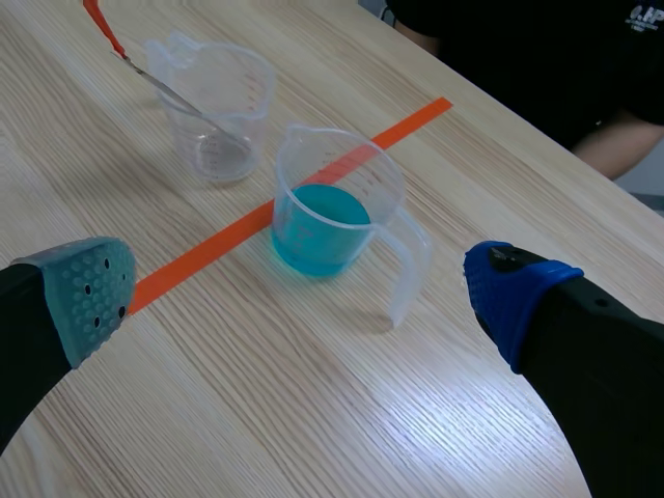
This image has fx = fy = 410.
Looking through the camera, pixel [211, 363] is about 28.7 cm away.
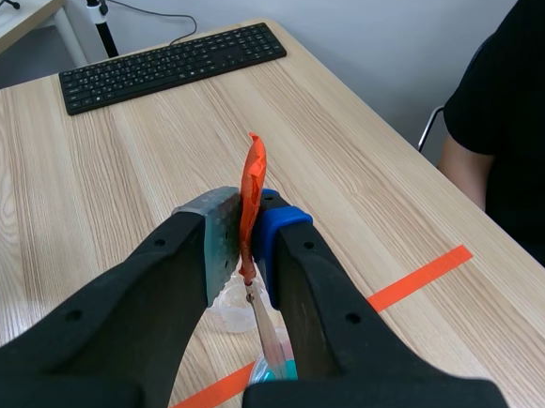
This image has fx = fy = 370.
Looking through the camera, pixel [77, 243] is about 48.7 cm away.
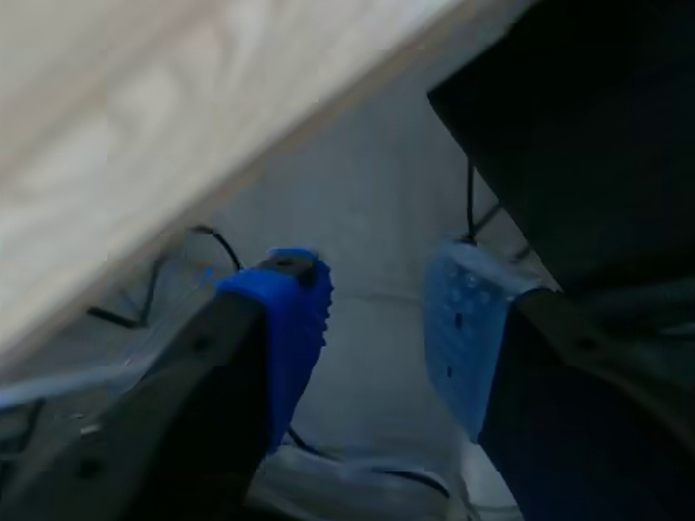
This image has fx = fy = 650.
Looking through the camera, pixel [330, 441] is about 93.5 cm away.
